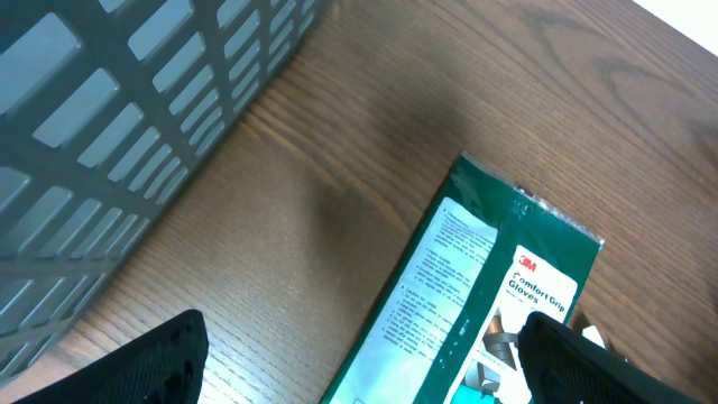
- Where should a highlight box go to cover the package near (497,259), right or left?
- right
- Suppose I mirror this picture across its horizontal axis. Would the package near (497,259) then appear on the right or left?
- right
